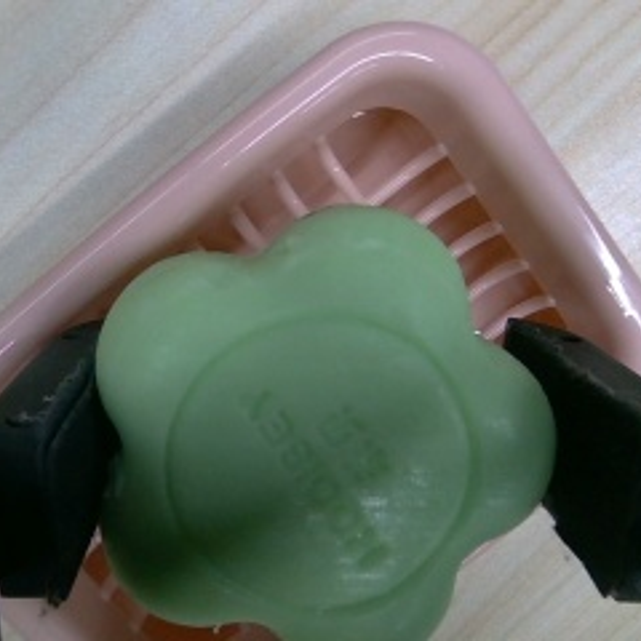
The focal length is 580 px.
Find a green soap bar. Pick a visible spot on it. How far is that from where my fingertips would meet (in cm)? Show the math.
Where the fingertips would meet: pixel (311, 359), depth ~ 11.4 cm
Green soap bar: pixel (335, 425), depth ~ 7.0 cm
Ahead = object depth - fingertip depth = 7.0 - 11.4 = -4.4 cm
Right of the fingertips ~ -0.1 cm
Down from the fingertips ~ 0.5 cm
Total distance = sqrt(ahead**2 + right**2 + down**2) = sqrt((-4.4)**2 + (-0.1)**2 + 0.5**2) = 4.4 cm
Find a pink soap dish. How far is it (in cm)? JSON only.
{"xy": [393, 126], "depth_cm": 11.6}
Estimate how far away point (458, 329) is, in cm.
7.4
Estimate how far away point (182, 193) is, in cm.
9.4
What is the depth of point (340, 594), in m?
0.07
